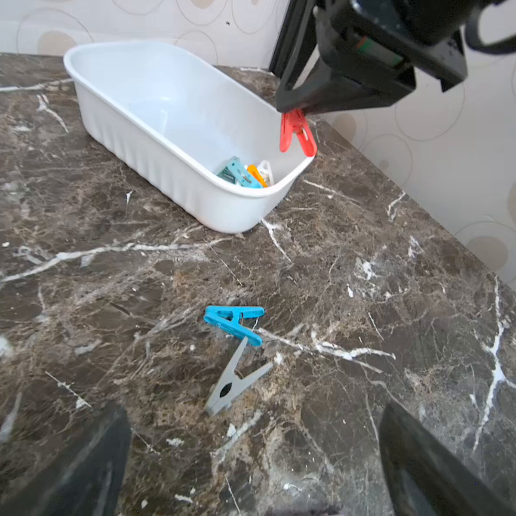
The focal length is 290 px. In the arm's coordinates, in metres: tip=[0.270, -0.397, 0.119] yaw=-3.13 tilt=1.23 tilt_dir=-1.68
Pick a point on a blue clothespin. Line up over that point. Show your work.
Blue clothespin: at (234, 324)
Going straight down, the gripper lands at: (192, 473)
Gap right in the image ≈ 0.018 m
Gap up in the image ≈ 0.090 m
Image right, in the arm's axes = (cos(yaw), sin(yaw)) = (cos(-3.13), sin(-3.13)) = (-1.000, -0.012)
Image up, in the arm's axes = (-sin(yaw), cos(yaw)) = (0.012, -1.000)
Move = gap right * image right + gap up * image up = 0.018 * (-1.000, -0.012) + 0.090 * (0.012, -1.000) = (-0.017, -0.090) m
Goal = tip + move = (0.270, -0.397) + (-0.017, -0.090) = (0.253, -0.487) m
Distance to move = sqrt((-0.017)^2 + (-0.090)^2) = 0.092 m
Lined up to begin with (within 0.02 m)? 0.092 >= 0.02, so no
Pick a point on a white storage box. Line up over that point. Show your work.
White storage box: at (133, 133)
Going straight down, the gripper lands at: (192, 473)
Gap right in the image ≈ -0.093 m
Gap up in the image ≈ 0.221 m
Image right, in the arm's axes = (cos(yaw), sin(yaw)) = (cos(-3.13), sin(-3.13)) = (-1.000, -0.012)
Image up, in the arm's axes = (-sin(yaw), cos(yaw)) = (0.012, -1.000)
Move = gap right * image right + gap up * image up = -0.093 * (-1.000, -0.012) + 0.221 * (0.012, -1.000) = (0.096, -0.220) m
Goal = tip + move = (0.270, -0.397) + (0.096, -0.220) = (0.366, -0.617) m
Distance to move = sqrt(0.096^2 + (-0.220)^2) = 0.240 m
Lined up to begin with (within 0.02 m)? 0.240 >= 0.02, so no
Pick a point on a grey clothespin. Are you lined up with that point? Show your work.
Grey clothespin: at (231, 384)
Going straight down, the gripper lands at: (192, 473)
Gap right in the image ≈ 0.018 m
Gap up in the image ≈ 0.047 m
Image right, in the arm's axes = (cos(yaw), sin(yaw)) = (cos(-3.13), sin(-3.13)) = (-1.000, -0.012)
Image up, in the arm's axes = (-sin(yaw), cos(yaw)) = (0.012, -1.000)
Move = gap right * image right + gap up * image up = 0.018 * (-1.000, -0.012) + 0.047 * (0.012, -1.000) = (-0.017, -0.047) m
Goal = tip + move = (0.270, -0.397) + (-0.017, -0.047) = (0.253, -0.444) m
Distance to move = sqrt((-0.017)^2 + (-0.047)^2) = 0.050 m
Lined up (within 0.02 m)? 0.050 >= 0.02, so no
